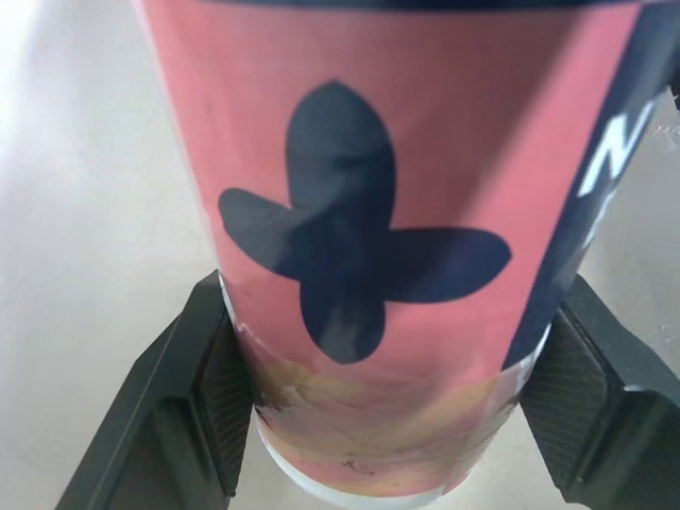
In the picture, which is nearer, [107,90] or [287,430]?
[287,430]

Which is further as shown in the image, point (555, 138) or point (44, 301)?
point (44, 301)

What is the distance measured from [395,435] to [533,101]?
49 mm

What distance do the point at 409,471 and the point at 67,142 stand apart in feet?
0.510

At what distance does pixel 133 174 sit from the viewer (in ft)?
0.468

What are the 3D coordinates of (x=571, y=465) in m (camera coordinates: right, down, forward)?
(0.035, 0.032, 0.063)

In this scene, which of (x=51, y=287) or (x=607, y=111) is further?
(x=51, y=287)

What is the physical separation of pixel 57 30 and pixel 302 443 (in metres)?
0.185

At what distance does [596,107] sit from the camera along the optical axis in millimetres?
43

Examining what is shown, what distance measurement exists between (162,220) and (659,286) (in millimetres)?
153

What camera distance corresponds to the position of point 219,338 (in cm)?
6.3

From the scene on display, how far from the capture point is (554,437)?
0.066 m

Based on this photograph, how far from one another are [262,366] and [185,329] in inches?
0.52

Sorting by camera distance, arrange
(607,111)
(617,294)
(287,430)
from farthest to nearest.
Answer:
(617,294) > (287,430) > (607,111)

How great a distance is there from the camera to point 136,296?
0.129 m

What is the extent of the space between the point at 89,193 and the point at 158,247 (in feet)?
0.111

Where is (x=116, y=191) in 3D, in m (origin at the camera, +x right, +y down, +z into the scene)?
(-0.077, -0.022, 0.141)

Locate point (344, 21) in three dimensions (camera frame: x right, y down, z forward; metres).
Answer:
(0.000, -0.021, 0.038)

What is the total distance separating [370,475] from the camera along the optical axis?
70 millimetres

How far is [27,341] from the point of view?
0.417 ft

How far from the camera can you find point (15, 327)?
129 mm

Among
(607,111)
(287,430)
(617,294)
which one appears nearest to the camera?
(607,111)

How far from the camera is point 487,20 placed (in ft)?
0.121
